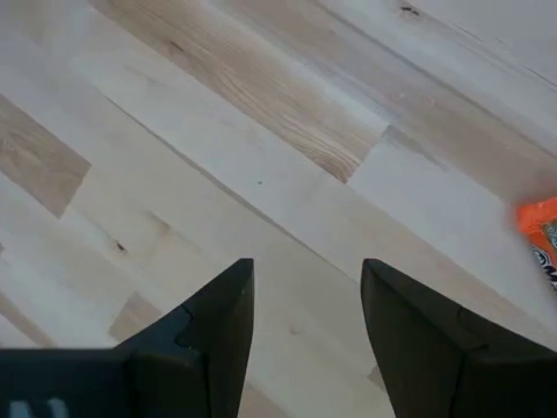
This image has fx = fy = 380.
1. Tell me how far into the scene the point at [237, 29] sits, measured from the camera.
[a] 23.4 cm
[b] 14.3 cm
a
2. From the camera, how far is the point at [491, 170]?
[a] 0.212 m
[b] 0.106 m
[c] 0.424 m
a
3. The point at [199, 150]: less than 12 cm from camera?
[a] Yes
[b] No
b
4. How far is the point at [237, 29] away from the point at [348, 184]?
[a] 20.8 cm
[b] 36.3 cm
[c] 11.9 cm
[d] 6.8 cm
c
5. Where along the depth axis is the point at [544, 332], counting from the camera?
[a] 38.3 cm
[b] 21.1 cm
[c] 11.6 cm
b
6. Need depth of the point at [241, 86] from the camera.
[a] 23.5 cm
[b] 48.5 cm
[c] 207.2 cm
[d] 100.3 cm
a
